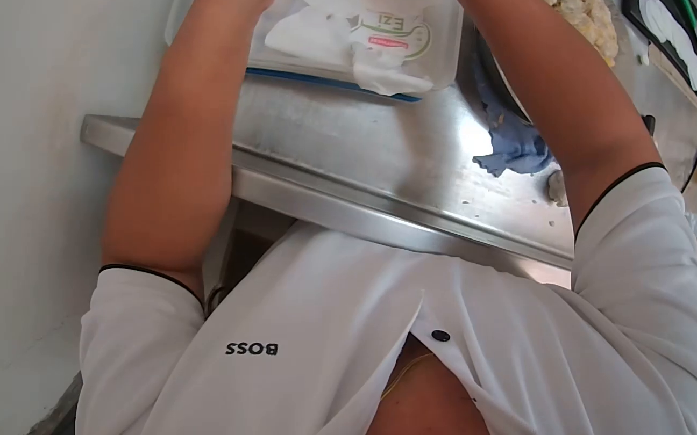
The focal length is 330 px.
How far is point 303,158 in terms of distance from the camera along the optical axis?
42.8 centimetres

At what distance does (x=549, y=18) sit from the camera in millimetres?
185

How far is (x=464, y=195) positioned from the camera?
1.521 feet

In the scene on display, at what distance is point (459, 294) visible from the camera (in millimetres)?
217

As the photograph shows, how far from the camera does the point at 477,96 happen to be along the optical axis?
42.4 centimetres

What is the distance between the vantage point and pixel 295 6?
0.293 meters

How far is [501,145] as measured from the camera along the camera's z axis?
440 millimetres

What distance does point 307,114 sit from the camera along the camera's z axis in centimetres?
41.0

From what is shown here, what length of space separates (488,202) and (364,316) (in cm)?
34.2

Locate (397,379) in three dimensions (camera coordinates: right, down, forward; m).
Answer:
(0.028, 0.094, 0.174)

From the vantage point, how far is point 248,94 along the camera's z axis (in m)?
0.393

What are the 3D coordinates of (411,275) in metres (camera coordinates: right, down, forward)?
(0.047, 0.044, 0.244)

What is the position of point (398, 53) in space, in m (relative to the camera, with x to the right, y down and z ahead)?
(0.052, -0.170, 0.311)
